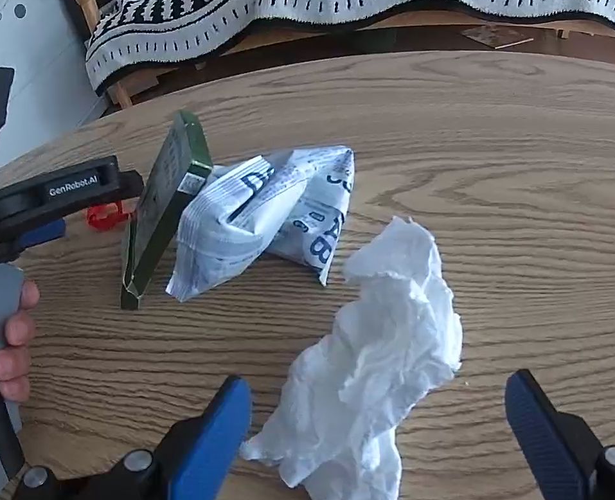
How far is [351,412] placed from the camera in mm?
129

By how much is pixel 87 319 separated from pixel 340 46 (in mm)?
1399

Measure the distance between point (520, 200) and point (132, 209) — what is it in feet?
0.881

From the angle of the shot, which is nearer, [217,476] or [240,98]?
[217,476]

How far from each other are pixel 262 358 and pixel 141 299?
8.8 centimetres

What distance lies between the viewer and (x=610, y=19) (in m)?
0.651

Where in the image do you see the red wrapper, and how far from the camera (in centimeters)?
(104, 216), 27.3 centimeters

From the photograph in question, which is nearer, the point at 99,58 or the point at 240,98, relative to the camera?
the point at 240,98

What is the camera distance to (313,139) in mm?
275

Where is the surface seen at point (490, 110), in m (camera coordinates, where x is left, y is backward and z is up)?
(-0.130, -0.256, 0.106)

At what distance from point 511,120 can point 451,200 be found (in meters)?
0.098

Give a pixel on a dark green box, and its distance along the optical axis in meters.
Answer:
(162,204), 0.179 meters

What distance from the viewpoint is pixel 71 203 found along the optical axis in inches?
7.13

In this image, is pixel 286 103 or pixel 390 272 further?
pixel 286 103

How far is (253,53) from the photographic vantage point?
1519 mm

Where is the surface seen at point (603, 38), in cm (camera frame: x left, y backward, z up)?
(-126.1, -121.3, 100.6)

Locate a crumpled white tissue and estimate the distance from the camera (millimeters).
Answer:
[371,371], 135 millimeters

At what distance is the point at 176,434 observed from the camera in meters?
0.086

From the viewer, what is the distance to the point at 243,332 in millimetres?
190

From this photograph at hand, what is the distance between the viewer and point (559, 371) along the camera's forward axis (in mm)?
136
